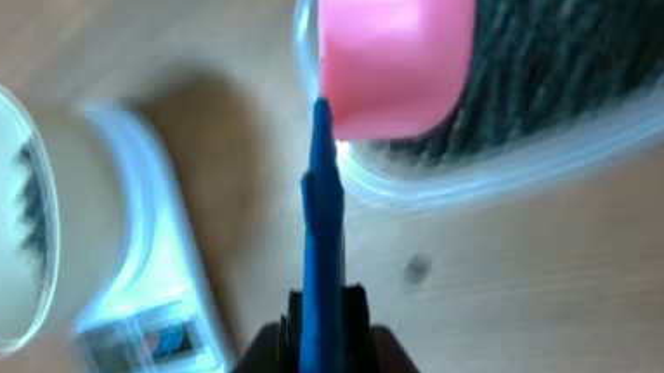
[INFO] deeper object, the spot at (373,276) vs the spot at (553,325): The spot at (373,276)
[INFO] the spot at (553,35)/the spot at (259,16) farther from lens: The spot at (259,16)
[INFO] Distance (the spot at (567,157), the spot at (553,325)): 4.3 in
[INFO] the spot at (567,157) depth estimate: 7.5 in
